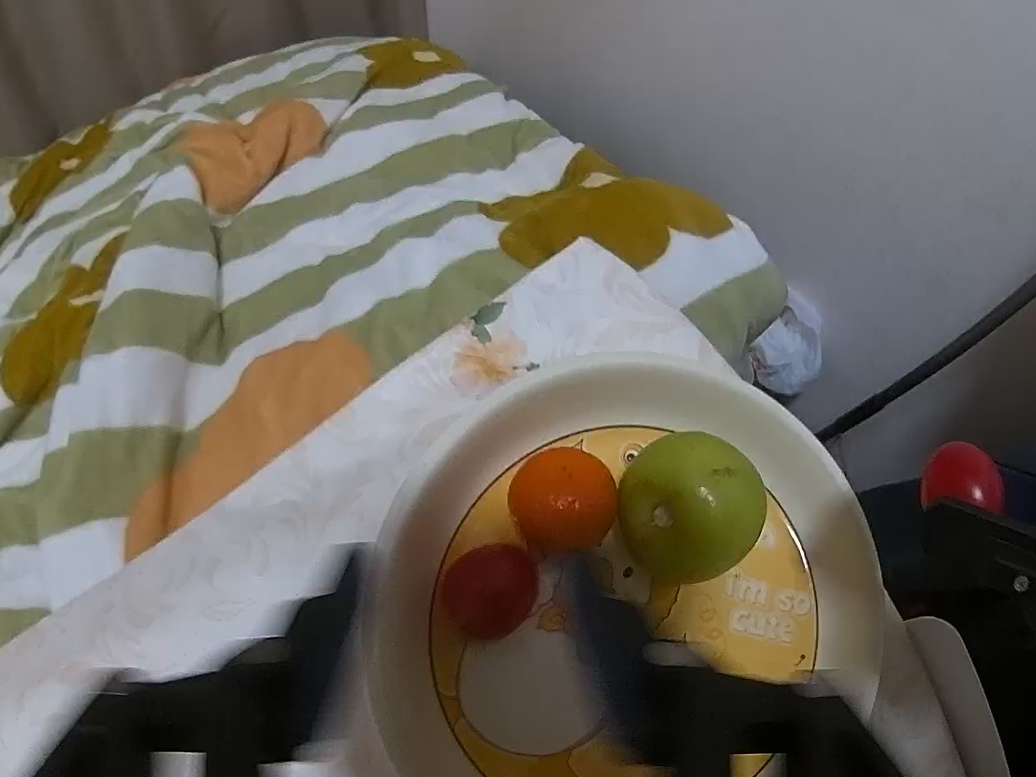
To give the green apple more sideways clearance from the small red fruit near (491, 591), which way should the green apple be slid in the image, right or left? Right
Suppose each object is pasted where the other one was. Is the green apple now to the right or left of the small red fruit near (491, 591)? Left
